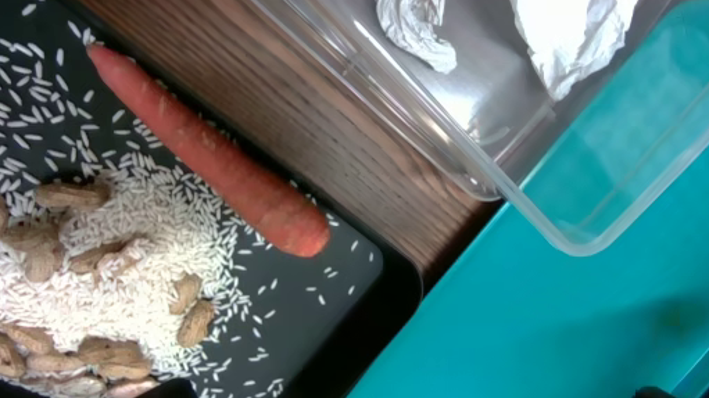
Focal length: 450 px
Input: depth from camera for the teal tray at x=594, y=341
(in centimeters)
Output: roughly 35.7 cm
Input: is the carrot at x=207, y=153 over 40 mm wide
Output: nope
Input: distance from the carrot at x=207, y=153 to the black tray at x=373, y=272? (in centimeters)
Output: roughly 11.3 cm
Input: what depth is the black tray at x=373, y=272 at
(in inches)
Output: roughly 10.7 in
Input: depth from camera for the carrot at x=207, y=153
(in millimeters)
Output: roughly 203 mm
